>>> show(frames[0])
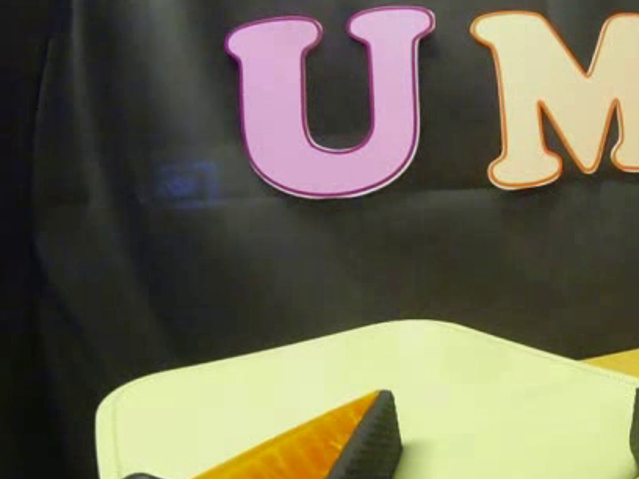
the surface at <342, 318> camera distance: 71 cm
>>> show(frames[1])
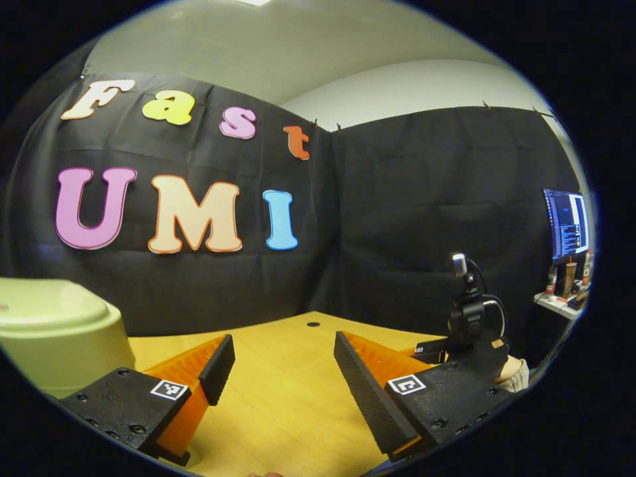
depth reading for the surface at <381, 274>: 92 cm
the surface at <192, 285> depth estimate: 57 cm
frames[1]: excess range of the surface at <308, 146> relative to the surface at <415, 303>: 27 cm
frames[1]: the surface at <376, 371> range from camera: 9 cm
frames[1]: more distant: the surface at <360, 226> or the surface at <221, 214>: The surface at <360, 226>
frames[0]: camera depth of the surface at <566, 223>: 64 cm
